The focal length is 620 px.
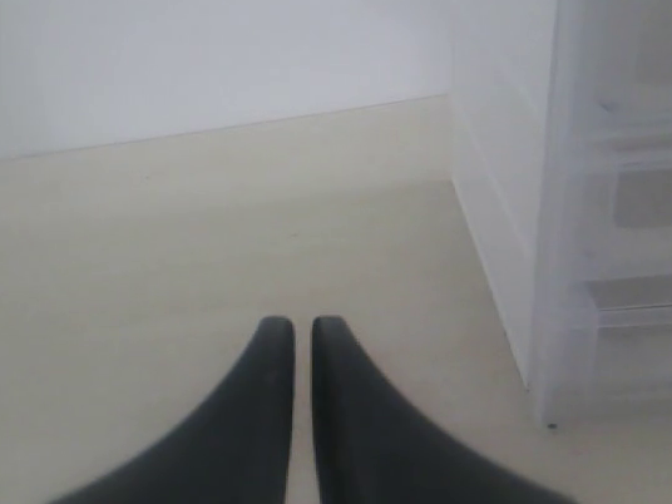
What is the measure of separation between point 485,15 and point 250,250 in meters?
0.248

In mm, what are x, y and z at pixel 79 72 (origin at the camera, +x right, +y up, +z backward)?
(-272, 191, -637)

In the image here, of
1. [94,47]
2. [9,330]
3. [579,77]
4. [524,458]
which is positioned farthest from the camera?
[94,47]

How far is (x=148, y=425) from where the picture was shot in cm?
35.3

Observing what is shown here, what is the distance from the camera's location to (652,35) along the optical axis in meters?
0.212

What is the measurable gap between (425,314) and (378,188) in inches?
6.52

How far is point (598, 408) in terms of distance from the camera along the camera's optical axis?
32.6 cm

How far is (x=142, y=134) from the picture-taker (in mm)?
683

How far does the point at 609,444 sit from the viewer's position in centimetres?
31.4

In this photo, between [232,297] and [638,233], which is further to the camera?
[232,297]

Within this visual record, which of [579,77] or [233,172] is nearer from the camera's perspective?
[579,77]

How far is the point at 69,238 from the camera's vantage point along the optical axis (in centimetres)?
52.9

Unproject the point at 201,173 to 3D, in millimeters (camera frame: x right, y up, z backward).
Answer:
(-133, 77, -601)

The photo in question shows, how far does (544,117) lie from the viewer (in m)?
0.242

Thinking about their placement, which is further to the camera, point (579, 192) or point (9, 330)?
point (9, 330)

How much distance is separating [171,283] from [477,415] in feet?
0.789

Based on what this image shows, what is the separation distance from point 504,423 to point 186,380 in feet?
0.606

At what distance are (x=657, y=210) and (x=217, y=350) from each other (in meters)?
0.259

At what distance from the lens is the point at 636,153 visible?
9.40 inches

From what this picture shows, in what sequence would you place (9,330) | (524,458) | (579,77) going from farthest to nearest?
(9,330), (524,458), (579,77)

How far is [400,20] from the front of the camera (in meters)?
0.630

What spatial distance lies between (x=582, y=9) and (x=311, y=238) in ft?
1.005

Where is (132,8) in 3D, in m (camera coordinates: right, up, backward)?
(-0.204, 0.245, -0.603)
